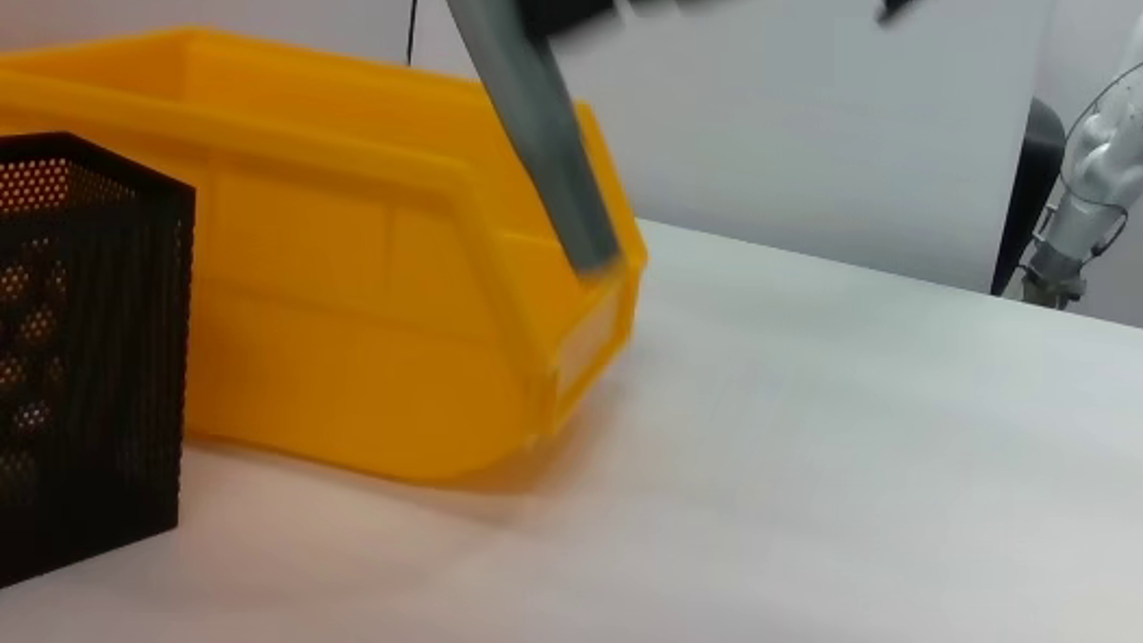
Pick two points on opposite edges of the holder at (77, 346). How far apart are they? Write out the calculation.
Real size ≈ 12.2 cm
Edge pixels: (97, 148), (97, 555)
Size in pixels = 555 - 148 = 407 px
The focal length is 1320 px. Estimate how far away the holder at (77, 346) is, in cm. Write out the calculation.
Depth = focal length × real size / size in pixels = 1320 × 12.2 / 407 = 39.6 cm
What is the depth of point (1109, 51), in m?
2.366
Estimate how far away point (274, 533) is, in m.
0.418
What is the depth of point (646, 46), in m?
0.848
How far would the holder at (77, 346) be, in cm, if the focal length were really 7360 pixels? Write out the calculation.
Depth = focal length × real size / size in pixels = 7360 × 12.2 / 407 = 220.6 cm
